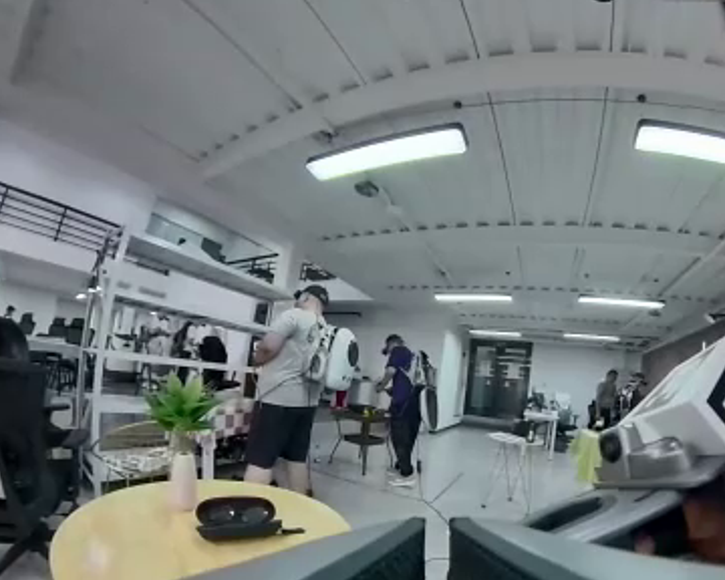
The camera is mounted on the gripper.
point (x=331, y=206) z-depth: 3.54 m
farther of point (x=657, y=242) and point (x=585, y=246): Point (x=585, y=246)
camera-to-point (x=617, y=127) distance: 1.59 m
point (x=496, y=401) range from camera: 4.62 m
